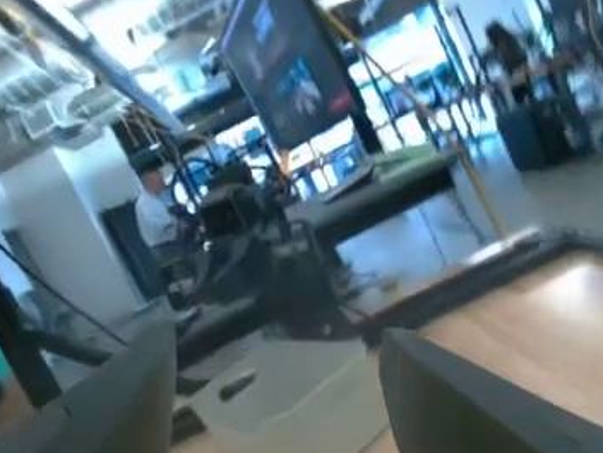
- camera-nearest of point (129, 386) and point (117, 194): Point (129, 386)
- estimated depth of point (199, 50): 5.47 metres
- farther from viewpoint point (595, 392) vs point (172, 124): Point (172, 124)
- Euclidean point (40, 189)–point (199, 50): 2.13 metres
